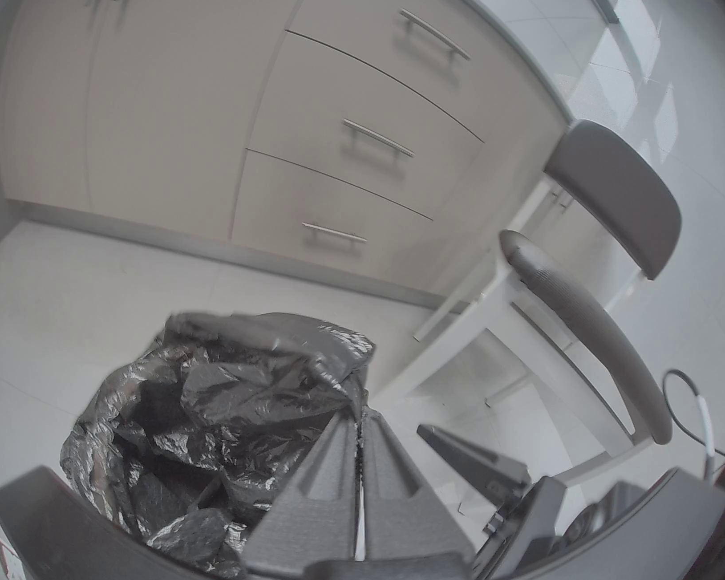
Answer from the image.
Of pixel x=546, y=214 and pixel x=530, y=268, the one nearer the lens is pixel x=530, y=268.
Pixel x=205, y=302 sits 47 cm from the camera.
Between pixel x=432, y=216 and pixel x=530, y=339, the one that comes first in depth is pixel x=530, y=339.
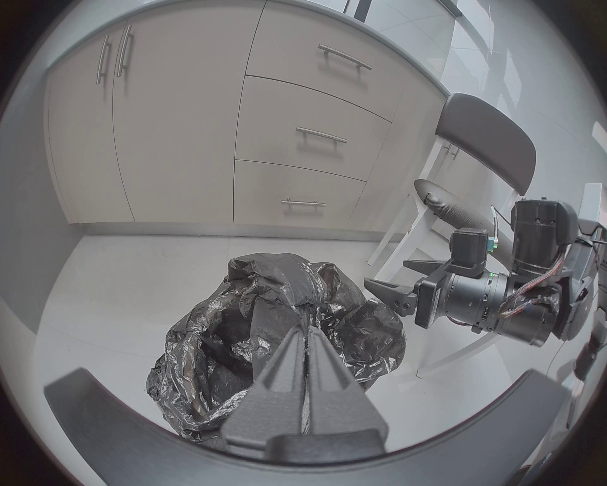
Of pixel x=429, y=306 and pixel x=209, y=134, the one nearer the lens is pixel x=429, y=306.
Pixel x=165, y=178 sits 37 cm from the camera.
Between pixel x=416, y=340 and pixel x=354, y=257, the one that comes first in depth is pixel x=416, y=340.
